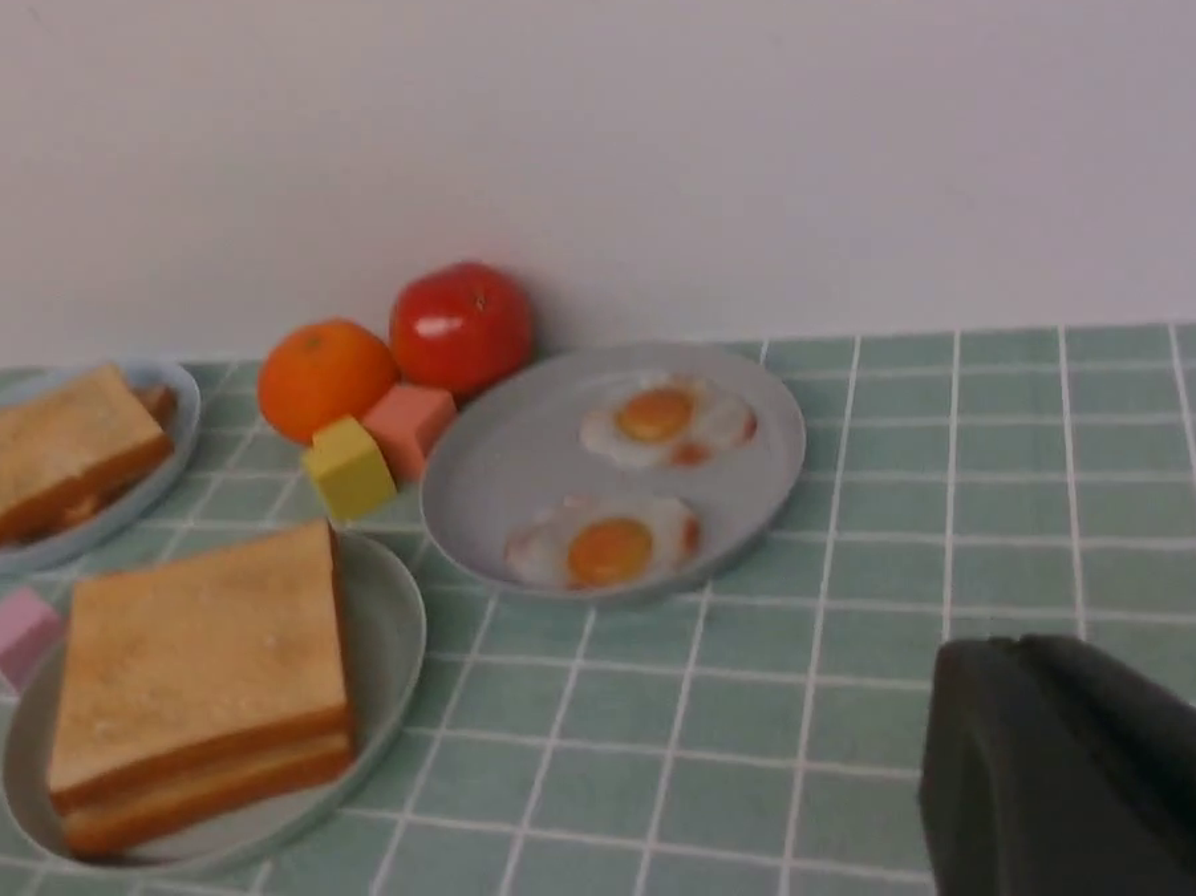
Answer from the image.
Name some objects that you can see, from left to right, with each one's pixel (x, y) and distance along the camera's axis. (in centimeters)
1. sandwich: [201, 686], 47.9 cm
2. orange fruit: [323, 373], 63.5 cm
3. yellow cube: [344, 463], 59.5 cm
4. gray plate: [385, 629], 53.7 cm
5. pink cube: [406, 422], 60.9 cm
6. gray plate: [515, 451], 62.0 cm
7. fried egg: [580, 543], 54.6 cm
8. fried egg: [663, 420], 60.5 cm

